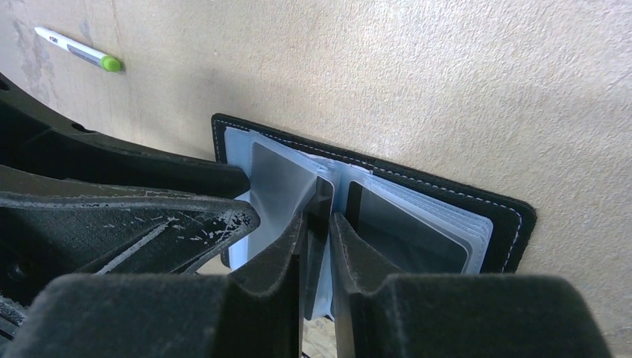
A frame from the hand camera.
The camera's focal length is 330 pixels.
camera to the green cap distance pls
21.7 cm
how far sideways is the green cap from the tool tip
14.1 cm left
